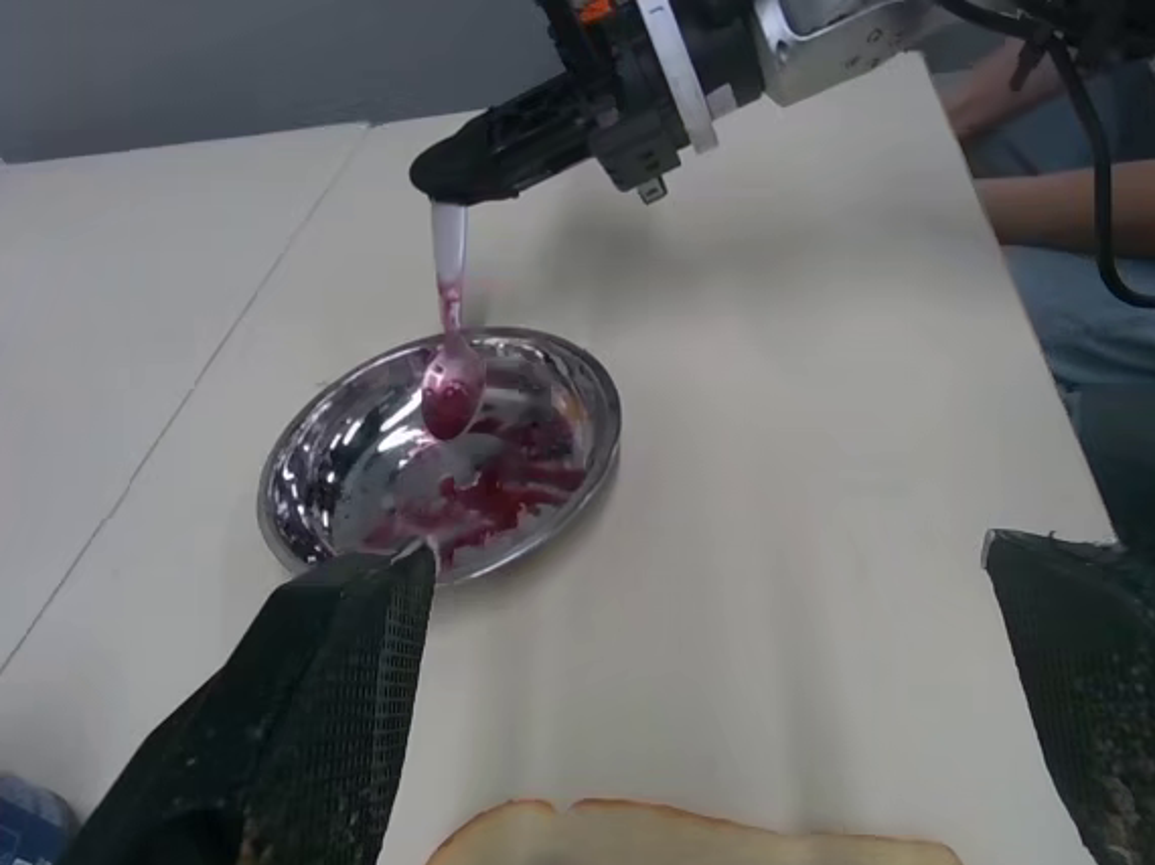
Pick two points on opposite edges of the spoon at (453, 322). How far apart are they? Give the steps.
Real span ~ 9.3 cm
Edge pixels: (453, 207), (453, 436)
Span in the image = 436 - 207 = 229 px
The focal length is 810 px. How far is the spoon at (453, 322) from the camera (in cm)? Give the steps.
Distance = focal length * real span / span in the image = 810 * 9.3 / 229 = 32.9 cm
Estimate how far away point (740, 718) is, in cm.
23.3
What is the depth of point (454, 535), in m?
0.294
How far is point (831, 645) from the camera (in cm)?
24.5
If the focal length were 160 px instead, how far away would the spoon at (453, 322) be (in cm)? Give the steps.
Distance = focal length * real span / span in the image = 160 * 9.3 / 229 = 6.5 cm
